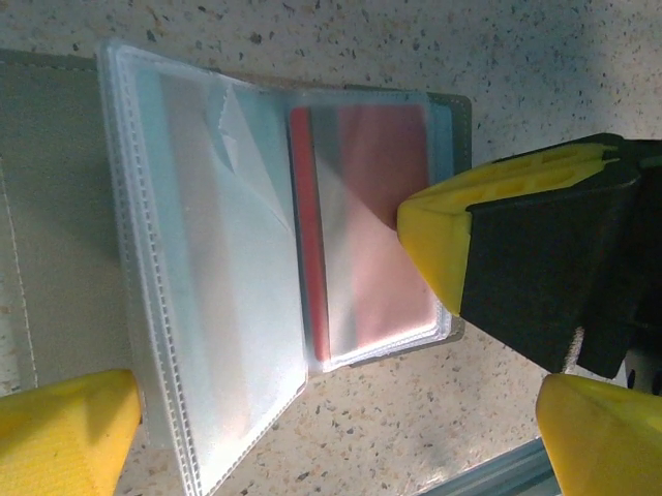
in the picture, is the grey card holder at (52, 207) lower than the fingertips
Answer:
No.
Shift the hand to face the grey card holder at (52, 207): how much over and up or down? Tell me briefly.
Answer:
The offset is 7.5cm to the left and 3.5cm up.
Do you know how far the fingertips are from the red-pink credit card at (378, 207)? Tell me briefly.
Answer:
It measures 7.0cm.
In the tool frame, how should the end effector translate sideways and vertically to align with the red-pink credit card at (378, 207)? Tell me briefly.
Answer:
The gripper should go 1.4cm to the right and 2.1cm up.
